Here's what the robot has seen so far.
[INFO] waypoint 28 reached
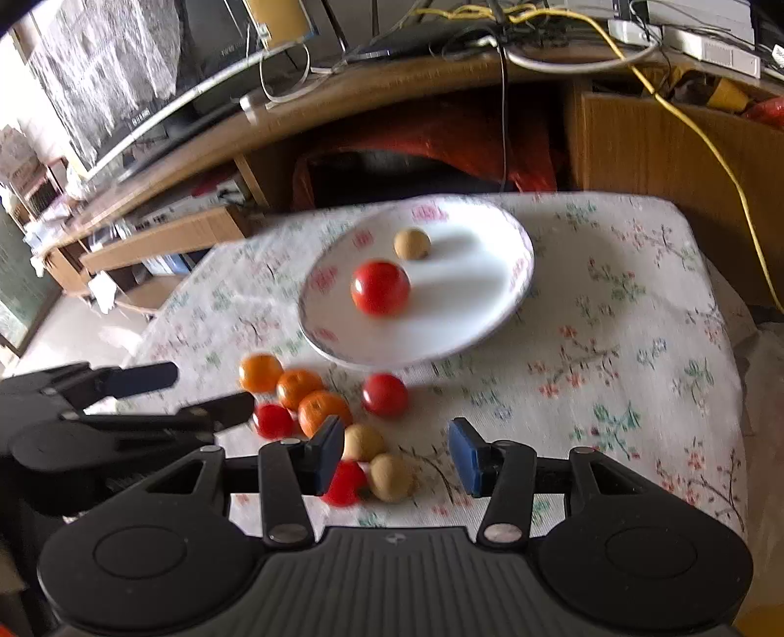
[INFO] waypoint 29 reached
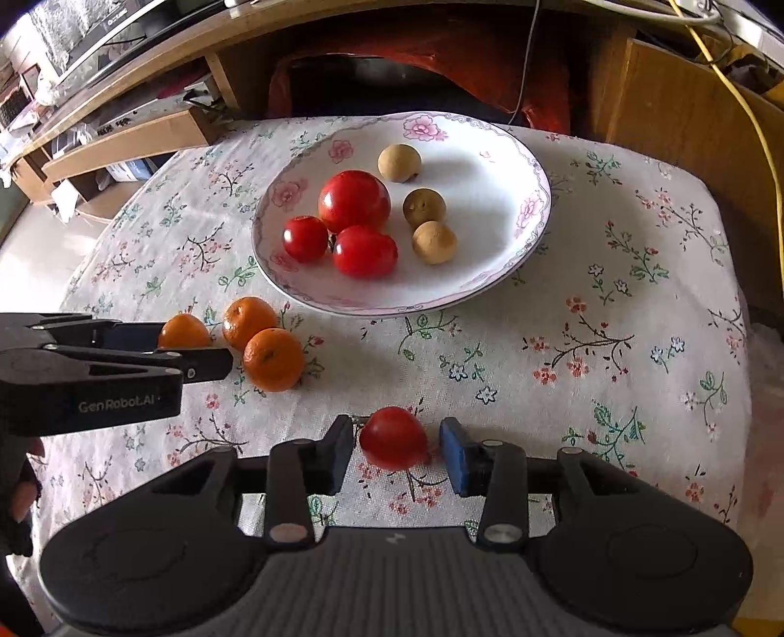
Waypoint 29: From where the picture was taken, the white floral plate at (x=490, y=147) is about 219 millimeters away.
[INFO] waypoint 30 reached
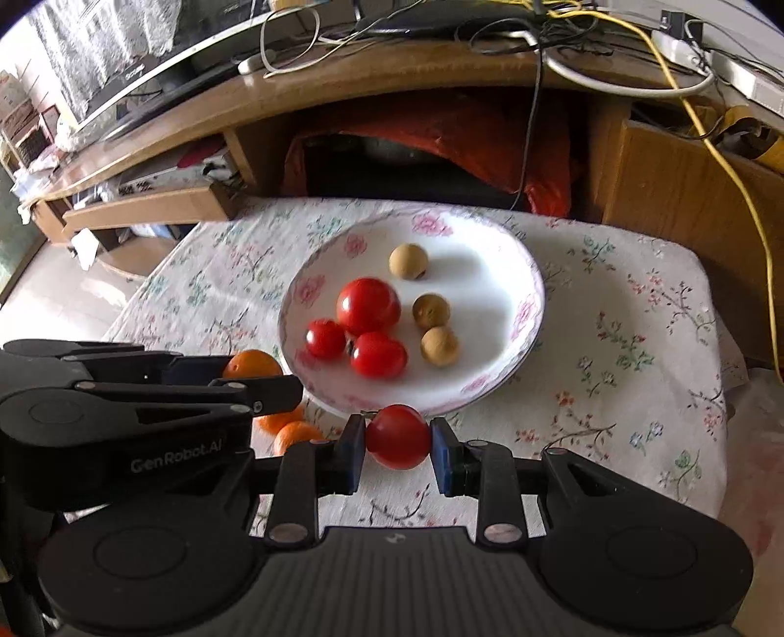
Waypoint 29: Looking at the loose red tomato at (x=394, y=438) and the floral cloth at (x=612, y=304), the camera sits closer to the loose red tomato.
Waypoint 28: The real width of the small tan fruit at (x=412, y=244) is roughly 31 millimeters.
